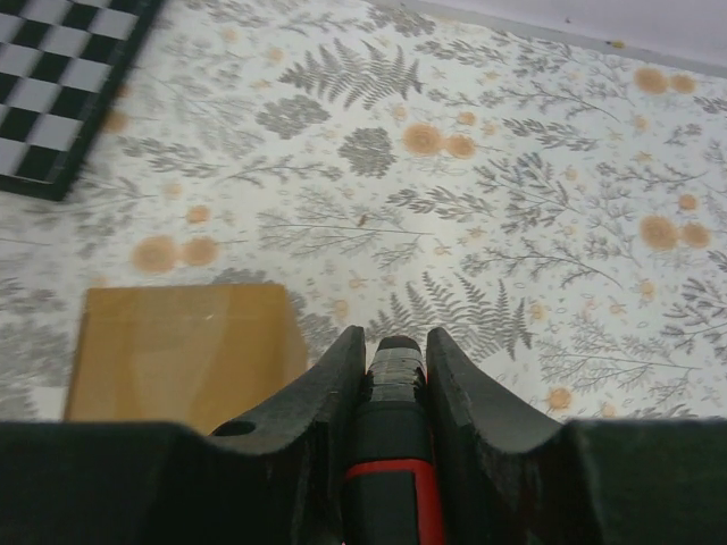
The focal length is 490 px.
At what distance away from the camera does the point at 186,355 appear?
27.4 cm

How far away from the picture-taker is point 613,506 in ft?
0.100

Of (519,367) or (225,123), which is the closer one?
(519,367)

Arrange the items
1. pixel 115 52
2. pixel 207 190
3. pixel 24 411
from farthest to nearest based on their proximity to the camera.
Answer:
pixel 115 52 > pixel 207 190 > pixel 24 411

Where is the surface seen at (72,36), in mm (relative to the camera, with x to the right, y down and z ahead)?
(-302, -245, 531)

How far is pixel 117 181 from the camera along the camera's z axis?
494 millimetres

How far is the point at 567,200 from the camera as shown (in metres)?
0.497

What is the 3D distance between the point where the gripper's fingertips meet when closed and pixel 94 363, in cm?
19.9

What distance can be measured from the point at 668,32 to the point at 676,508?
27.57 inches

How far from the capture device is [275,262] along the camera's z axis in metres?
0.466

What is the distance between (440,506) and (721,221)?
1.798 feet

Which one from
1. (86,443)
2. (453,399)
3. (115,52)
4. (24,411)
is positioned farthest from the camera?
(115,52)

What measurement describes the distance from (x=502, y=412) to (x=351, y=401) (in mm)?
38

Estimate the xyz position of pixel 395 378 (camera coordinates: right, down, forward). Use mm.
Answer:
(8, 27, 123)

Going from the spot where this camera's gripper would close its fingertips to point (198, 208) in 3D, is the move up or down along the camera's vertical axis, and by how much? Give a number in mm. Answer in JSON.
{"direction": "up", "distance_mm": 82}

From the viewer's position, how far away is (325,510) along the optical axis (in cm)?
7.6

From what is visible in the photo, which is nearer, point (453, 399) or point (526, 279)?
point (453, 399)

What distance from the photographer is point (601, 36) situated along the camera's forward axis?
0.580 metres

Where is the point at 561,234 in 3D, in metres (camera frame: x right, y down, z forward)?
(0.200, -0.038, 0.482)

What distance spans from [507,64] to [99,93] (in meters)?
0.437

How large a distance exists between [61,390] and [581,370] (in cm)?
44.8

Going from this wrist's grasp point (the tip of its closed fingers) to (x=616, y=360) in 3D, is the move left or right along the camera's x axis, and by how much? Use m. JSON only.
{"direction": "right", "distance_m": 0.224}

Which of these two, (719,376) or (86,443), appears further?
(719,376)

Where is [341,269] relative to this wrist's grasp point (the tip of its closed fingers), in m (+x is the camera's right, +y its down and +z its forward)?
(-0.030, -0.022, 0.316)

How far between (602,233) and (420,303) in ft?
0.670

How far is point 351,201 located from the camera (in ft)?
1.610

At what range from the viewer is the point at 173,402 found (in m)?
0.265
